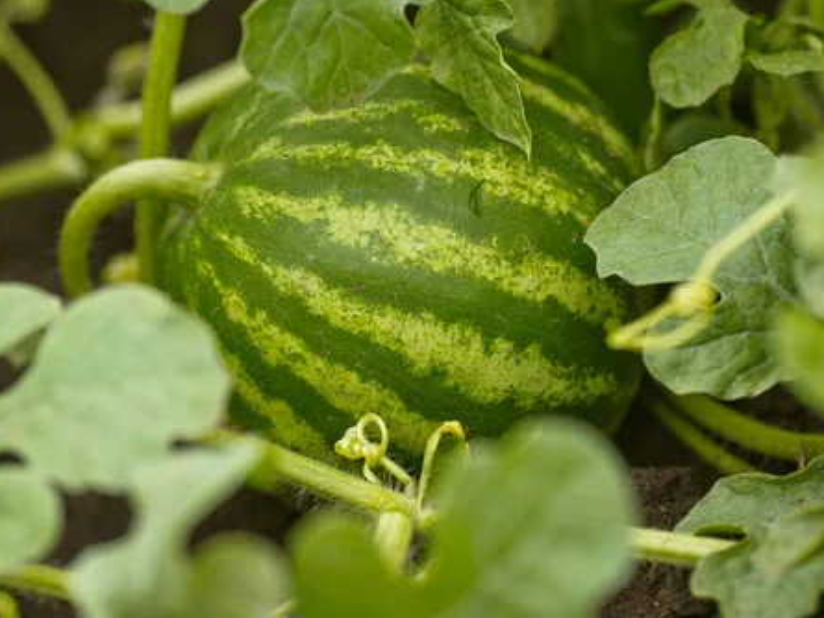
> what is distance of the vine stem at (158, 124) to the camera
1: 20.2 cm
2: 39.0 cm
3: 75.5 cm
3: 75.5 cm
> what is distance of the large green leaf at (41, 419) to the camera
1: 84.6 cm
2: 53.6 cm
3: 133.8 cm
4: 211.5 cm
2: 53.6 cm
> what is distance of the spot at pixel (362, 363) to the camera
1: 67.3 cm
2: 41.1 cm
3: 110.2 cm
4: 180.5 cm
1: 67.3 cm
> what is distance of the striped watermelon at (408, 261) to the camera
1: 34.6 cm
2: 66.8 cm
2: 66.8 cm
> what is distance of the spot at pixel (491, 322) to the camera
1: 252.8 cm
2: 67.2 cm
3: 490.4 cm
4: 130.3 cm
2: 67.2 cm
> what is distance of the spot at pixel (610, 160) to the camera
1: 28.4 cm
2: 45.1 cm
3: 113.3 cm
4: 71.4 cm
4: 71.4 cm
> Less than 90 cm between the lens and the spot at pixel (489, 404)?
1: No
2: Yes
2: Yes
